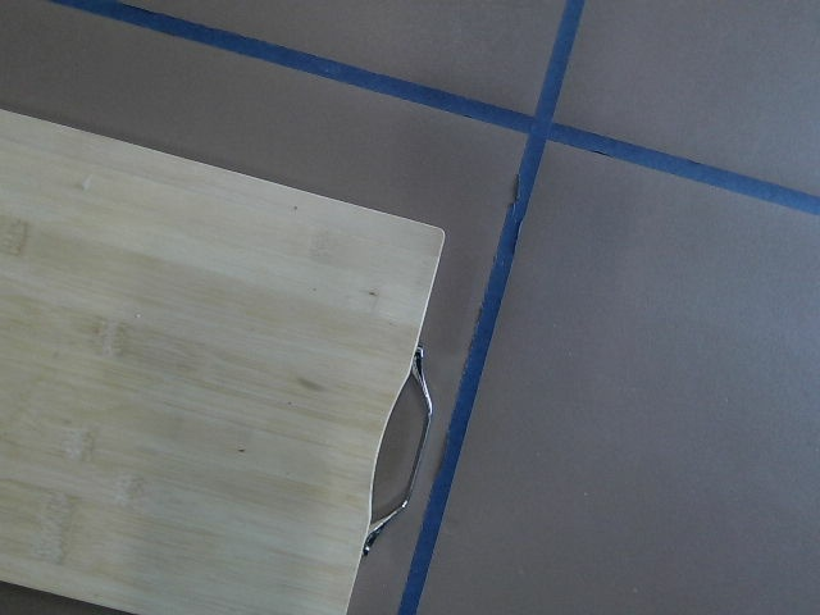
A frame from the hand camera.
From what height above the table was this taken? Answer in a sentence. The camera is at 33.0cm.
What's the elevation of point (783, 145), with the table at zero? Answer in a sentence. Its height is 0.0cm.
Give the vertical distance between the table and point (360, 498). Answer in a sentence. Its height is 1.6cm.
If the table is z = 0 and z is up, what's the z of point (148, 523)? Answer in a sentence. Its height is 1.9cm.
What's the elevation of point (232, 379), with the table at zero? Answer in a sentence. It's 1.9cm up.
